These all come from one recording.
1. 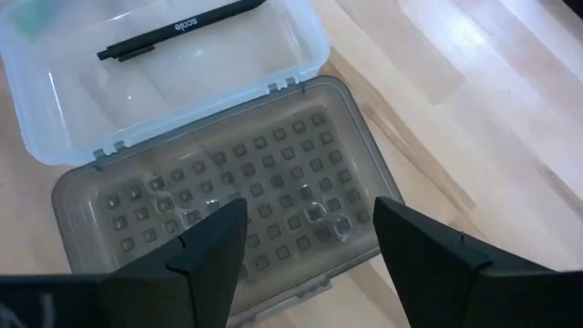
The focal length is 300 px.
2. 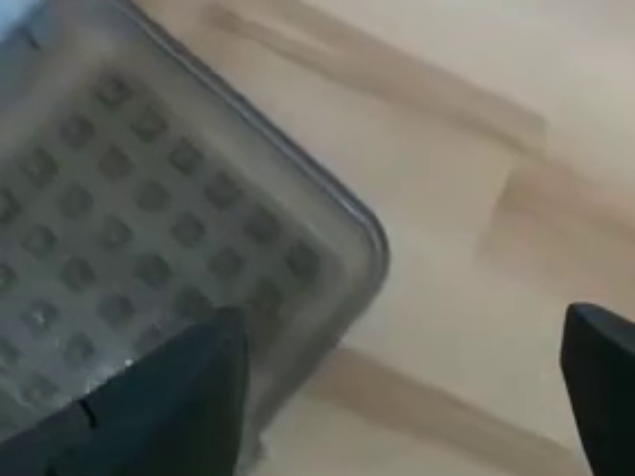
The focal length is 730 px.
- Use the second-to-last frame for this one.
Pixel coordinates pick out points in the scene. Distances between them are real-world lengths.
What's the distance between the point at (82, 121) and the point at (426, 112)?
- 28.4cm
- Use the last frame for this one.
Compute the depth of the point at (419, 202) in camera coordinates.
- 24.8cm
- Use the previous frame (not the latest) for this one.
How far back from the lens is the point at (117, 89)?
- 23.7cm
